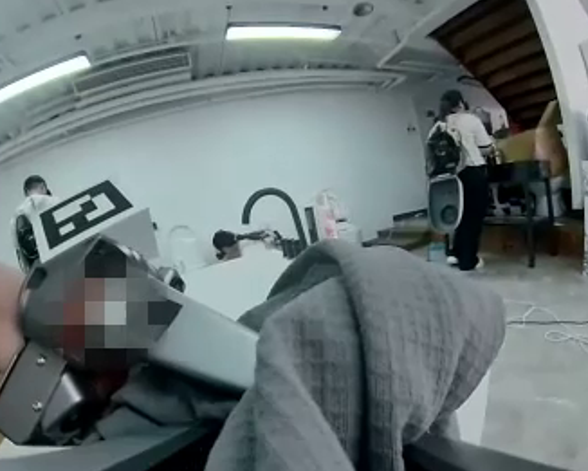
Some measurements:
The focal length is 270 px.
Estimate depth: point (314, 46). I need it in centimetres. Round it. Reply in plain English. -> Relative to the camera, point (314, 46) sits at a depth of 323 centimeters.
Estimate depth: point (466, 87). I need it in centimetres. Round it. Reply in plain English. -> Relative to the camera, point (466, 87) sits at a depth of 407 centimeters.
Estimate depth: point (345, 212). I need it in centimetres. Round it. Reply in plain English. -> Relative to the camera, point (345, 212) sits at a depth of 379 centimeters.
Estimate depth: point (145, 408). I need it in centimetres. Round it. Reply in plain English. -> Relative to the camera, point (145, 408) sits at a depth of 9 centimeters.
Estimate depth: point (170, 154). I need it in centimetres. Round it. Reply in plain English. -> Relative to the camera, point (170, 154) sits at a depth of 326 centimeters.
